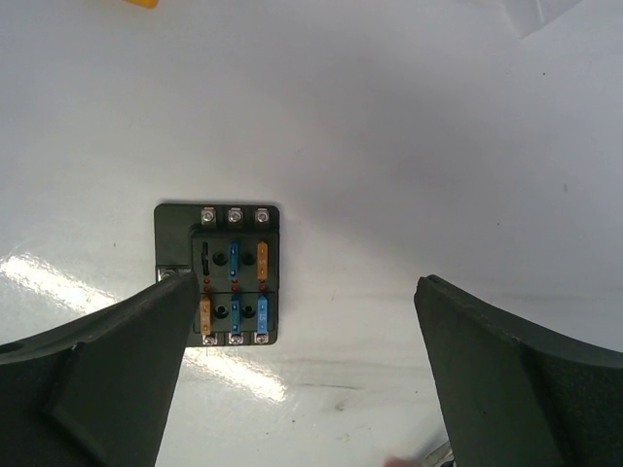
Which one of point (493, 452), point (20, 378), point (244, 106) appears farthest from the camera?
point (244, 106)

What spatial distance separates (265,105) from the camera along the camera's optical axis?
215 millimetres

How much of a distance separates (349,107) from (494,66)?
0.309 ft

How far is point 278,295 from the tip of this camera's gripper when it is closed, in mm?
79

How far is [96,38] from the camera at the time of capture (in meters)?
0.197

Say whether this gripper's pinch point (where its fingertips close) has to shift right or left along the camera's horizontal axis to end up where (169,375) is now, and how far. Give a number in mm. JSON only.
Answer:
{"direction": "left", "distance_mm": 40}

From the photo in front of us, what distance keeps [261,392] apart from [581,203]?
247mm

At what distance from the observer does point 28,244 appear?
0.208 metres

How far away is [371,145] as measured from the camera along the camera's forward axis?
228mm

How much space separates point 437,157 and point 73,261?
0.221 metres

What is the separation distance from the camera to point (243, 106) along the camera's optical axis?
21.3 centimetres

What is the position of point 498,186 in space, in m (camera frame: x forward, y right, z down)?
(0.245, 0.119, -0.032)

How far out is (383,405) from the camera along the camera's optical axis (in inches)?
10.11

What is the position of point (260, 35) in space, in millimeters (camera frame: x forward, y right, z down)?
(209, -30, -110)

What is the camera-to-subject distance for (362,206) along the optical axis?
0.233 meters

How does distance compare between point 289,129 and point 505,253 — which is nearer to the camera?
point 289,129

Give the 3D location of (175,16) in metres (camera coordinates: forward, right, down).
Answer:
(0.201, -0.074, -0.117)

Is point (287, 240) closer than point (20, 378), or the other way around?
point (20, 378)

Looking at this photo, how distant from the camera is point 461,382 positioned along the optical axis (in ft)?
0.351

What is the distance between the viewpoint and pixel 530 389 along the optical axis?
74mm

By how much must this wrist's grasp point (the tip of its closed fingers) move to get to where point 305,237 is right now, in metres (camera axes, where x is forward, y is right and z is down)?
(0.082, 0.000, -0.017)

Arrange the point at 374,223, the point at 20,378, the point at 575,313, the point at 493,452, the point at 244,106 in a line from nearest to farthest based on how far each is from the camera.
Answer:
the point at 20,378, the point at 493,452, the point at 244,106, the point at 374,223, the point at 575,313

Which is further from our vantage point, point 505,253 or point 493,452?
point 505,253

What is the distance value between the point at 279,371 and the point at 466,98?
20.5cm

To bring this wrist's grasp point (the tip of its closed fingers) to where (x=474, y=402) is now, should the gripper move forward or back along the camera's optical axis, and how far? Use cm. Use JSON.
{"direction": "back", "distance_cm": 5.0}

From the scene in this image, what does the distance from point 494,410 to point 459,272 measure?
6.76 inches

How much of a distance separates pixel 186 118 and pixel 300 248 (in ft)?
0.321
